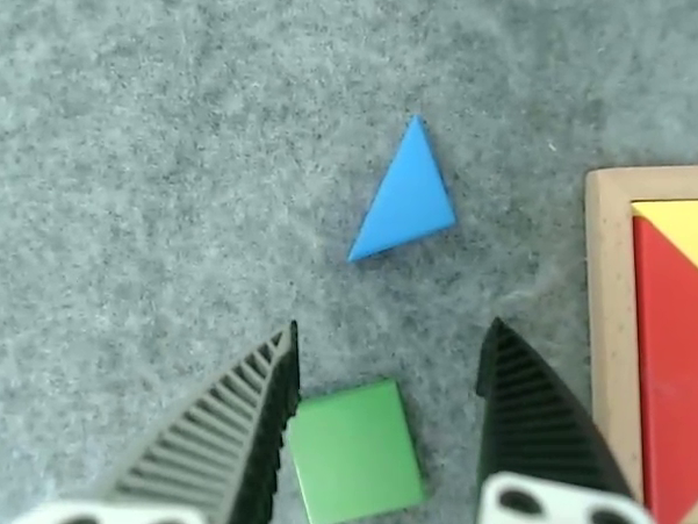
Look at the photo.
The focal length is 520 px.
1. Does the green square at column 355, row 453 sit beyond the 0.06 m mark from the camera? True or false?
True
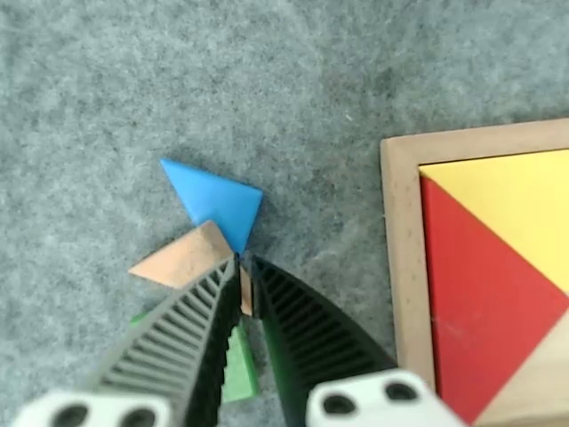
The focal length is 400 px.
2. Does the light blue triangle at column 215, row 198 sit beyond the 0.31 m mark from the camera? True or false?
False
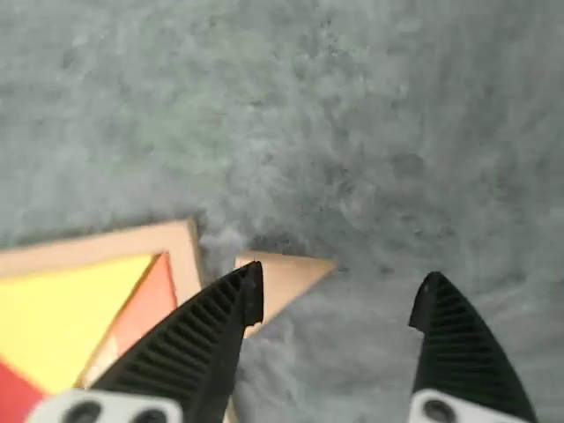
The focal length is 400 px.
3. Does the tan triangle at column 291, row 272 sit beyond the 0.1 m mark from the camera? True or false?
True
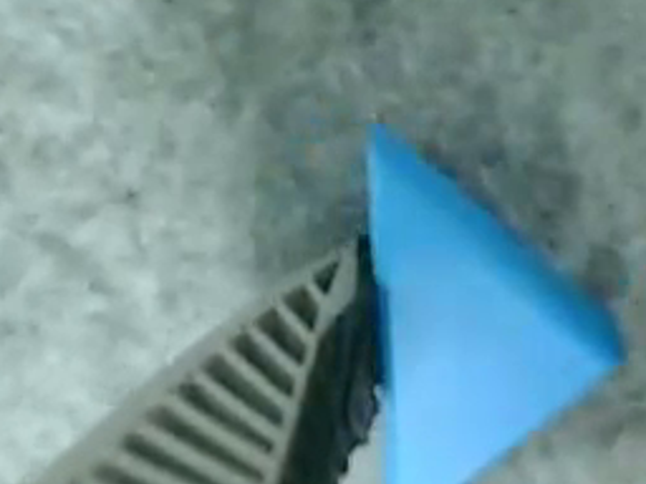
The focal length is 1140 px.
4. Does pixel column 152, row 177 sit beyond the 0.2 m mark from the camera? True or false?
False
